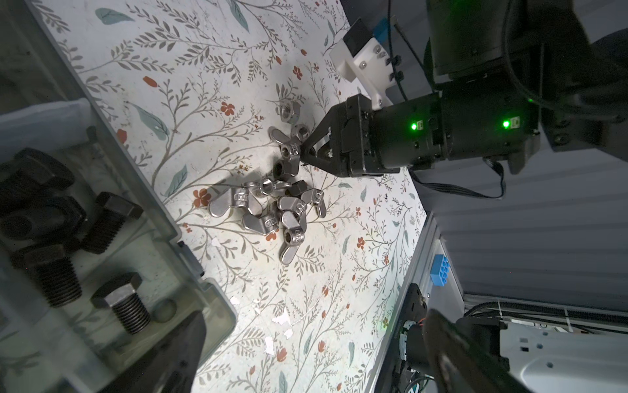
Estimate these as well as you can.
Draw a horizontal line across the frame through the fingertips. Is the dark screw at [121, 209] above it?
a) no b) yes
b
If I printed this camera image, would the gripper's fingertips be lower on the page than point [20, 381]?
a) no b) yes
a
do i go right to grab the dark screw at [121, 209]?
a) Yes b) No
b
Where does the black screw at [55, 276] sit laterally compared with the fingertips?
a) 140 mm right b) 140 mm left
b
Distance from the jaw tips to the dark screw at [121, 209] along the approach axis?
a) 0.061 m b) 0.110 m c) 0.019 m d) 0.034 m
a
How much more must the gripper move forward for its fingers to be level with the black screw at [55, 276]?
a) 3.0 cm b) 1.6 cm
a
